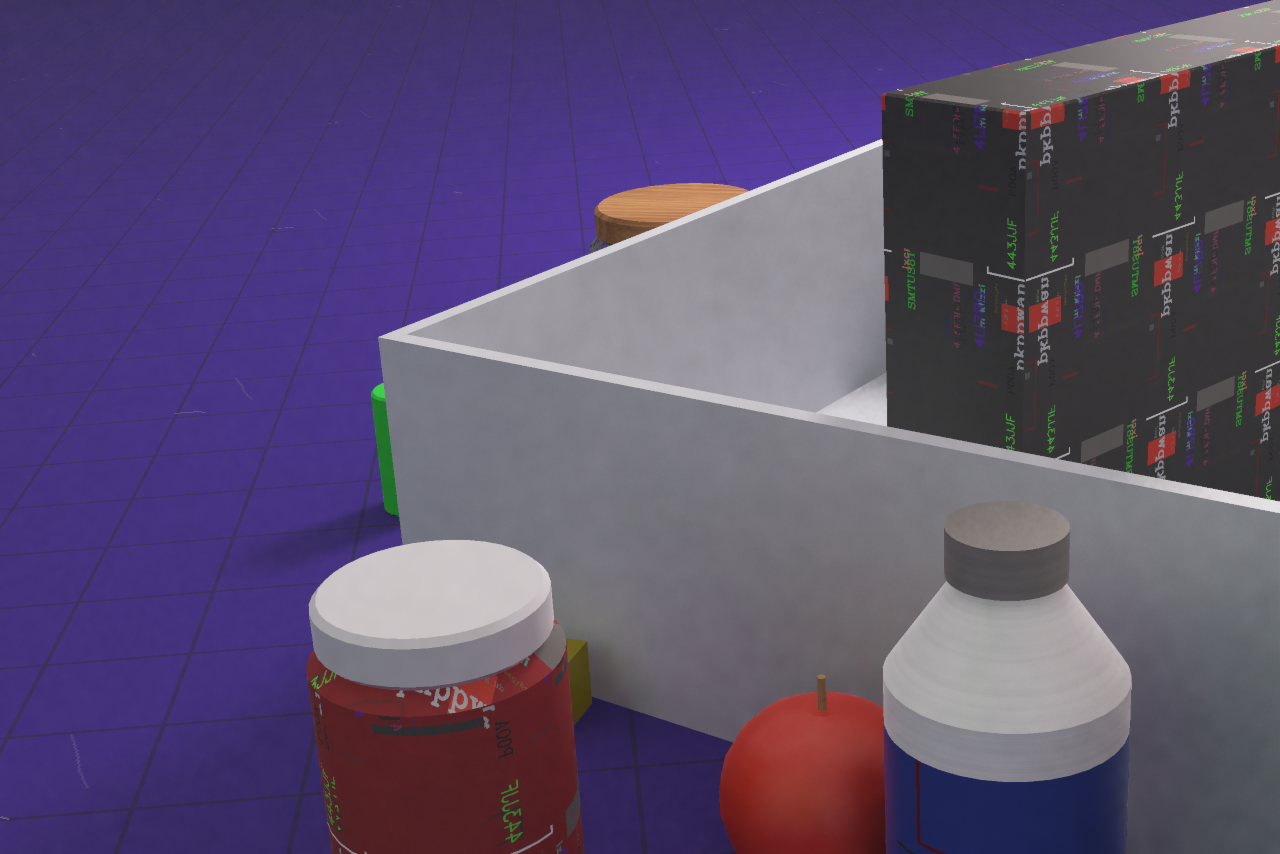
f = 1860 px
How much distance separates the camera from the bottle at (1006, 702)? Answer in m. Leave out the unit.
0.438
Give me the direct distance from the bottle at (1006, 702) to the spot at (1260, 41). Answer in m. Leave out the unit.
0.288
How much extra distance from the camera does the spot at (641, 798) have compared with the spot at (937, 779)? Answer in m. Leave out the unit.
0.140
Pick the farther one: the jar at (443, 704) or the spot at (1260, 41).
spot at (1260, 41)
